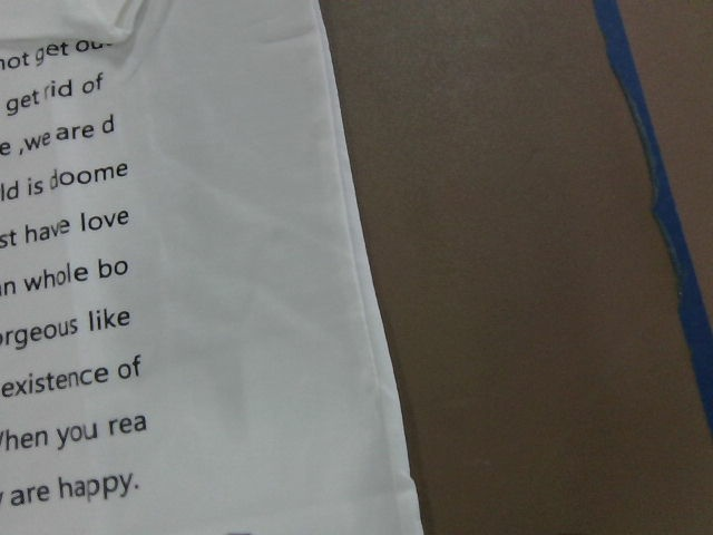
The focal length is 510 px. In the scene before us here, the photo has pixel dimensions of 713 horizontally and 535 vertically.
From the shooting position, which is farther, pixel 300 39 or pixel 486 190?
pixel 300 39

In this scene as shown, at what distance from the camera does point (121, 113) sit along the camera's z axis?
0.24 metres

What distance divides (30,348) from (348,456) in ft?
0.48

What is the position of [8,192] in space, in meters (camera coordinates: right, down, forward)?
(-0.164, -0.035, 0.241)

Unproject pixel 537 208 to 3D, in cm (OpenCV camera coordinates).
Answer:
(7.3, -2.3, 20.8)

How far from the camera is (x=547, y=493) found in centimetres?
19.0

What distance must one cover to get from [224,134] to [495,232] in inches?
4.96

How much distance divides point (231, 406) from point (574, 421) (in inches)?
5.26

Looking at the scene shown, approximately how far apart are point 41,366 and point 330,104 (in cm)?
17.0

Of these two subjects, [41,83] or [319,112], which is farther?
[41,83]

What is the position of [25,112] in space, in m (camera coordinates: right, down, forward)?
(-0.161, -0.074, 0.248)

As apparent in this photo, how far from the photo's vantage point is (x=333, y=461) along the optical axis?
0.20m

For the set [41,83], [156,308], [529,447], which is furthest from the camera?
[41,83]

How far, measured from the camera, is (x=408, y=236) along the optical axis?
213mm

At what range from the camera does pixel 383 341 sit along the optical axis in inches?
8.11

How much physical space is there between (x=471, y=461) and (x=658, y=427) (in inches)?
2.73

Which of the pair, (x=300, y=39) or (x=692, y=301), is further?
(x=300, y=39)

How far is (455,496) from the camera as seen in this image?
19.4cm

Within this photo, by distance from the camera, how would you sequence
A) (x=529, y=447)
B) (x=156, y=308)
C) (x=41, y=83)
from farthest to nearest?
(x=41, y=83) > (x=156, y=308) > (x=529, y=447)

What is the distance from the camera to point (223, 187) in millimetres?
226

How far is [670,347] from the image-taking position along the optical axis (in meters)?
0.19

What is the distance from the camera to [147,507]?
0.21 meters

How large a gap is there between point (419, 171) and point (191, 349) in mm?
122
